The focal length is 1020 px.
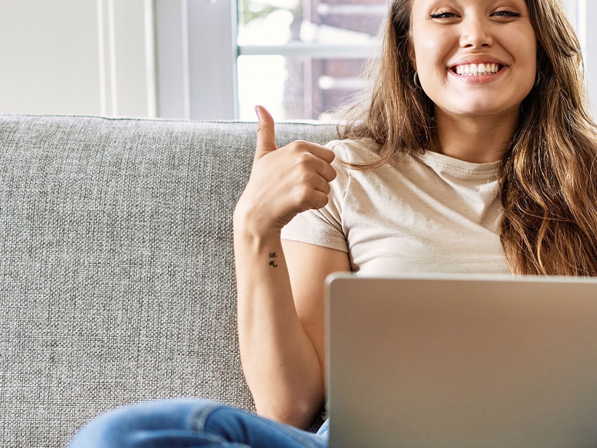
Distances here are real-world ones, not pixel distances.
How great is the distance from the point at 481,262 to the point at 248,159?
0.35 m

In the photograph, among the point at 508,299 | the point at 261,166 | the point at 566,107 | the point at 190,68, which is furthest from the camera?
the point at 190,68

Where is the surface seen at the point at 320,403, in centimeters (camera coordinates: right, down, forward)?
(3, 22, 125)

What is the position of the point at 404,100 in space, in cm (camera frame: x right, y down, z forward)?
(15, -17, 144)

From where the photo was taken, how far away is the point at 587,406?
2.76ft

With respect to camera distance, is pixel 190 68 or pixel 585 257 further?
pixel 190 68

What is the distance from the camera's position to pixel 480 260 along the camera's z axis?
4.13ft

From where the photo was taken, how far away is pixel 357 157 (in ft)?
4.51

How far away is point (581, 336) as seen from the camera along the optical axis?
0.80 m

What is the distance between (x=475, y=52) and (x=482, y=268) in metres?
0.29

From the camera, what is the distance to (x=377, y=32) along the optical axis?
1816 mm

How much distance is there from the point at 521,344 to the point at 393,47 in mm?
764

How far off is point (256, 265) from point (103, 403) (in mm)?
283

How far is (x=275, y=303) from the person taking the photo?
46.7 inches

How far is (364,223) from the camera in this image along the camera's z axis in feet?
4.30

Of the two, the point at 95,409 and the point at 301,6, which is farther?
the point at 301,6

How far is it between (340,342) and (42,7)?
1305mm

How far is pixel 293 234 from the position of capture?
1.33 meters

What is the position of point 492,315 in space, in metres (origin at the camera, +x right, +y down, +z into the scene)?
(0.15, 0.07, 0.80)

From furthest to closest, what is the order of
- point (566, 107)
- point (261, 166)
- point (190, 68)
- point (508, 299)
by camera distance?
1. point (190, 68)
2. point (566, 107)
3. point (261, 166)
4. point (508, 299)

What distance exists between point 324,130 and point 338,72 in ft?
1.96

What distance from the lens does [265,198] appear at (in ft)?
3.79
